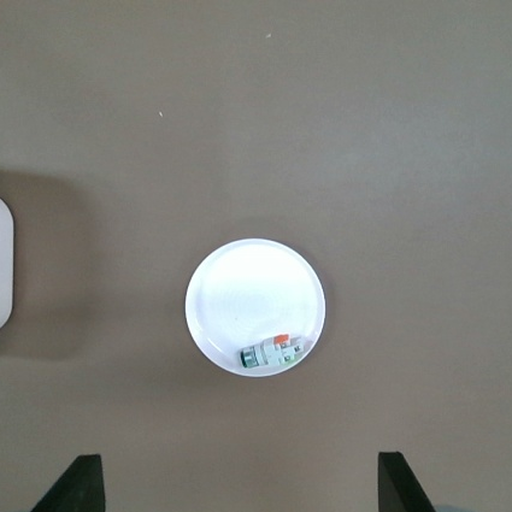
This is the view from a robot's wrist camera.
the pink plate @ column 245, row 295, width
Answer in m. Digits only.
Answer:
0.184
At what distance from the camera does the pink plate @ column 245, row 295 appear, in m? Digits only.
Answer:
0.621
